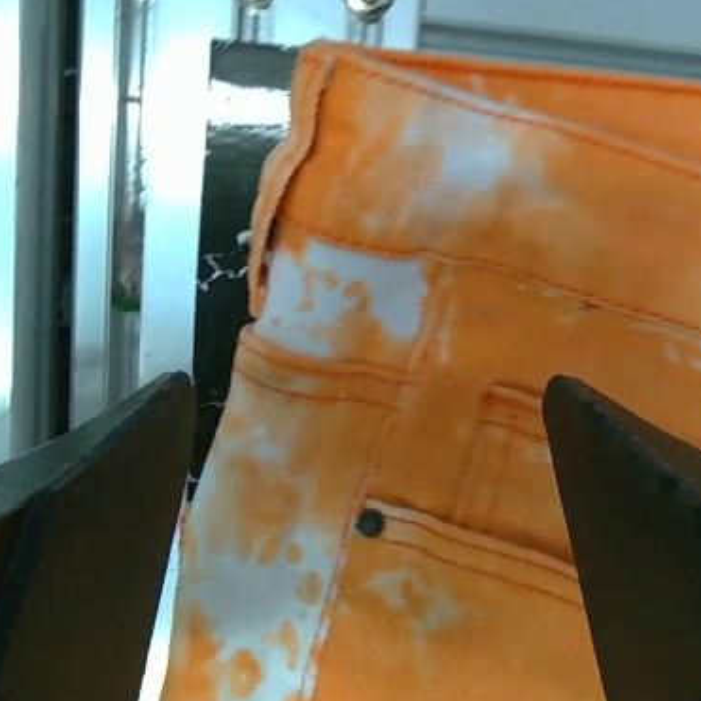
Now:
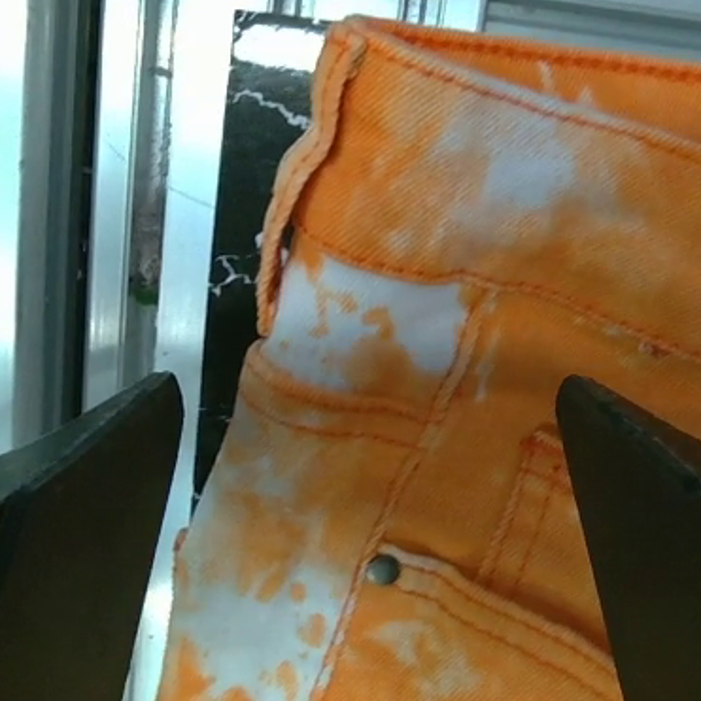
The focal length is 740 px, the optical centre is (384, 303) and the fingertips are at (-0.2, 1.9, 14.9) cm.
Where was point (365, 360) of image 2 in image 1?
[347, 330]
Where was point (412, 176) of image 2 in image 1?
[381, 167]
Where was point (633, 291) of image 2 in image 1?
[565, 257]
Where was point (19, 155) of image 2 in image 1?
[15, 175]
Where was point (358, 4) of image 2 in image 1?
[314, 34]
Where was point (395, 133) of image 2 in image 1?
[365, 131]
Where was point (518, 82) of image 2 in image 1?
[461, 88]
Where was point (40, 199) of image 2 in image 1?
[32, 215]
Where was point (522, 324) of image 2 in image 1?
[475, 292]
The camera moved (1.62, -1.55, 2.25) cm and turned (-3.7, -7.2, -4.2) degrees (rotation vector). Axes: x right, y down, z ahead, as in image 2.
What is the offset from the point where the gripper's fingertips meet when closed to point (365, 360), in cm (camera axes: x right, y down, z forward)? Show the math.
Match in image 1: (347, 330)
Lens distortion: small
Without the rotation = (347, 330) rotated by (3.7, 7.2, 4.2) degrees = (440, 283)
Parallax in y = 283 - 360 = -77 px
Pixels from centre = 283 - 303 = -20 px
Depth = (focal length × move down - pixels from centre × move ahead) / parallax = (740 × (-1.55) - (-20) × 2.25) / (-77) = (-1147 - (-45)) / (-77) = -1102 / (-77) = 14.3 cm
Right of the camera = (x - centre x) × depth / focal length = (365 - 384) × 14.3 / 740 = -0.4 cm
Down from the camera = (y - centre y) × depth / focal length = (360 - 303) × 14.3 / 740 = 1.1 cm
Offset = (right, down, depth) - fingertips = (-0.4, 1.1, 14.3) - (-0.2, 1.9, 14.9) = (-0.2, -0.8, -0.6) cm
Between the fingers? maybe
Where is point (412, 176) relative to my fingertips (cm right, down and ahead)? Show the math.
Match in image 1: (381, 167)
Lens distortion: small
Without the rotation = (381, 167) rotated by (3.7, 7.2, 4.2) degrees = (487, 119)
Parallax in x = 487 - 412 = 75 px
Pixels from centre = 487 - 384 = 103 px
Depth = (focal length × move right - pixels from centre × move ahead) / parallax = (740 × 1.62 - 103 × 2.25) / 75 = (1198.8 - 231.75) / 75 = 967.05 / 75 = 12.9 cm
Right of the camera = (x - centre x) × depth / focal length = (412 - 384) × 12.9 / 740 = 0.5 cm
Down from the camera = (y - centre y) × depth / focal length = (176 - 303) × 12.9 / 740 = -2.2 cm
Offset = (right, down, depth) - fingertips = (0.5, -2.2, 12.9) - (-0.2, 1.9, 14.9) = (0.7, -4.1, -2.0) cm
Between the fingers? no
